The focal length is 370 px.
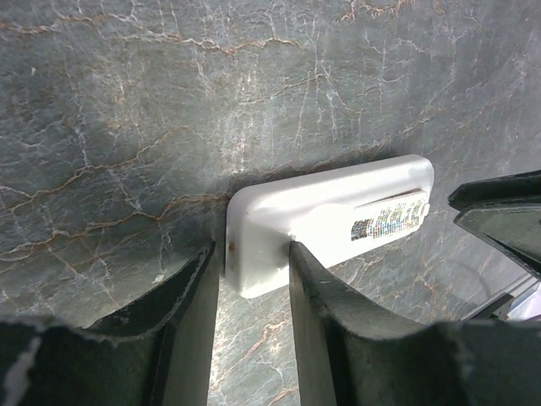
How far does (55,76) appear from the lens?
94 millimetres

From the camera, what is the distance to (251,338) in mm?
191

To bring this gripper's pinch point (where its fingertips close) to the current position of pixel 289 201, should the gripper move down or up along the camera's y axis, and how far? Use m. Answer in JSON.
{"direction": "up", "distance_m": 0.020}

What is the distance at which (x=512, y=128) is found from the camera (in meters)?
0.32

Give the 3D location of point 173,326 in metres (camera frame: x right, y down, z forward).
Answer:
(-0.019, 0.024, 0.069)

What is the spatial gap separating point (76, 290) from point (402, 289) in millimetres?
248

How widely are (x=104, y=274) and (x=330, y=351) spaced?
0.295 ft

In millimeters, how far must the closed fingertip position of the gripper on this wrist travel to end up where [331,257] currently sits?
44

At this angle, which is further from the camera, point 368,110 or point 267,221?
point 368,110

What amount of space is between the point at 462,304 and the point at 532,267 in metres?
0.26

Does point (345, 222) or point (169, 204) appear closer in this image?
point (169, 204)

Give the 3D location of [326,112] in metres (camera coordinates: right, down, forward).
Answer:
(0.025, -0.040, 0.165)

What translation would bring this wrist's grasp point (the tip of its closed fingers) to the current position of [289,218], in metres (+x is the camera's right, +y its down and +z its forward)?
(0.015, -0.013, 0.000)

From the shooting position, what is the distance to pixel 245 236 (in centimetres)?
14.2

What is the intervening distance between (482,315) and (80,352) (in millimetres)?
552

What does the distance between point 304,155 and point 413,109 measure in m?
0.09

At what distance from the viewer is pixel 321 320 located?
75mm

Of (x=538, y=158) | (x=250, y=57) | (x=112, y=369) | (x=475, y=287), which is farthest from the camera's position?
(x=475, y=287)

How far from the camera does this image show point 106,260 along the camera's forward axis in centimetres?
12.3

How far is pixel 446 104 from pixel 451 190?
79 millimetres

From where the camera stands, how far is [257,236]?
0.14 m

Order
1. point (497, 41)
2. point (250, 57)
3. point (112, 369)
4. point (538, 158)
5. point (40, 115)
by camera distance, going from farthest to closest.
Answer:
point (538, 158) > point (497, 41) > point (250, 57) > point (40, 115) > point (112, 369)

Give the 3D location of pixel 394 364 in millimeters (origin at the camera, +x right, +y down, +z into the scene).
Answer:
(15, 20, 45)

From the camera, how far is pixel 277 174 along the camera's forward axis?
15.9 cm

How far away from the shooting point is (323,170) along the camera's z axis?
0.584 ft

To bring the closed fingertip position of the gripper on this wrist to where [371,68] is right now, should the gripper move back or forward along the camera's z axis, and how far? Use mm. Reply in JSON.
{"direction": "forward", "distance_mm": 24}
